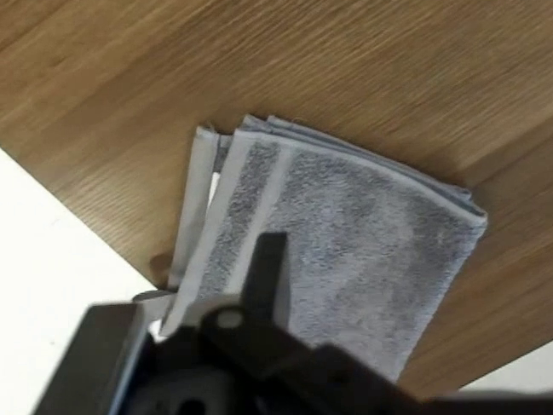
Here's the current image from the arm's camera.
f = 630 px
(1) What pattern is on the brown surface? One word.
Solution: Woodgrain
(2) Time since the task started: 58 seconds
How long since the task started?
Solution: The task started 58 seconds ago.
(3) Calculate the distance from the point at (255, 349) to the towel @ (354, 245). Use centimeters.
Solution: 28.5 cm.
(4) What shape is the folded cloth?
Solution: Roughly rectangular
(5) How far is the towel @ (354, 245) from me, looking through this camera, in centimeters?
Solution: 38.7 cm.
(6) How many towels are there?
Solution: Just one
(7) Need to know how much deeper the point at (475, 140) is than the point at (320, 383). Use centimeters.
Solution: 27.9 cm.
